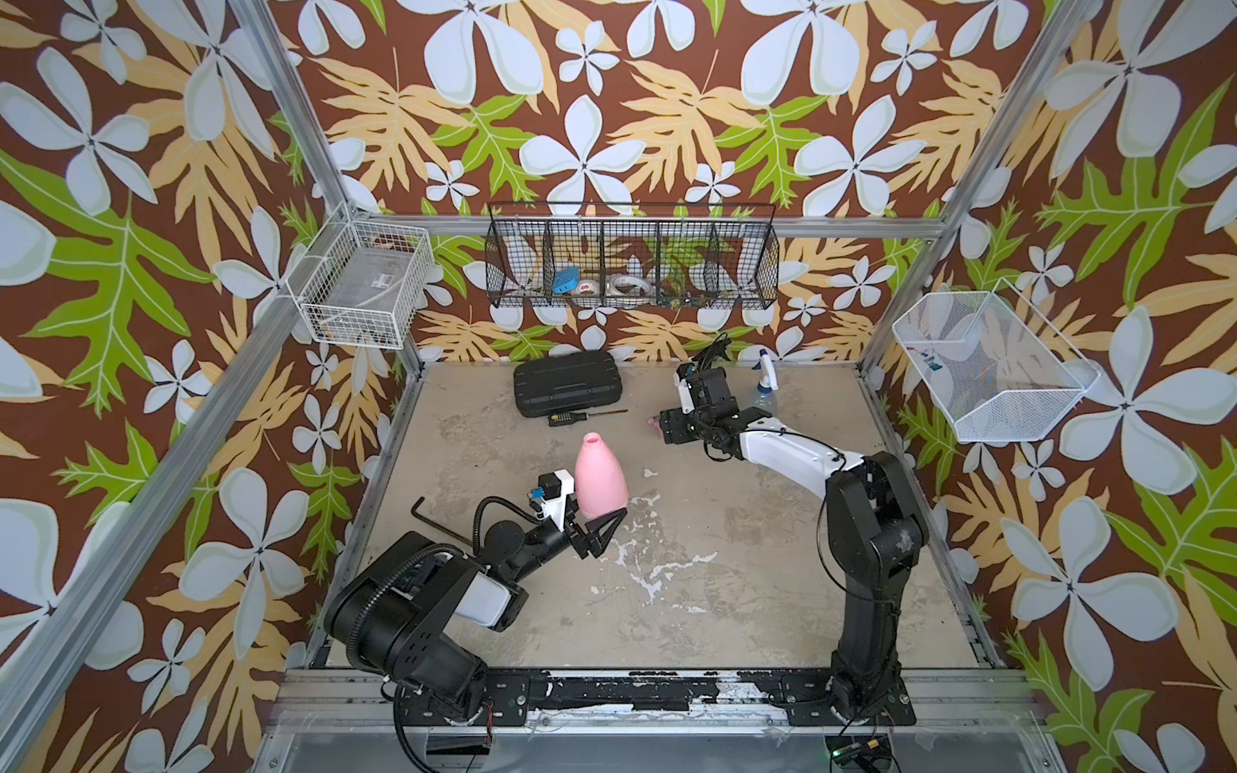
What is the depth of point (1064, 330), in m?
0.70
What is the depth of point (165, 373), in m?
0.56
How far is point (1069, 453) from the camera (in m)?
0.70
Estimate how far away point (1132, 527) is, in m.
0.61
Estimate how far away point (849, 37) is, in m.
0.73
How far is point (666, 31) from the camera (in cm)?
71.7
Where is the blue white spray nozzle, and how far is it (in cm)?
(767, 367), 98.2 cm
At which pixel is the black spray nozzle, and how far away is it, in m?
(703, 359), 1.049 m
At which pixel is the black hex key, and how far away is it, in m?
(421, 517), 0.958 m
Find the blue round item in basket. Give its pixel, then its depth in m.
(565, 281), 0.961 m
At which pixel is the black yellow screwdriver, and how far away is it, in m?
(555, 419), 1.092 m
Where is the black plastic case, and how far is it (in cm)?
(549, 384), 110.2 cm
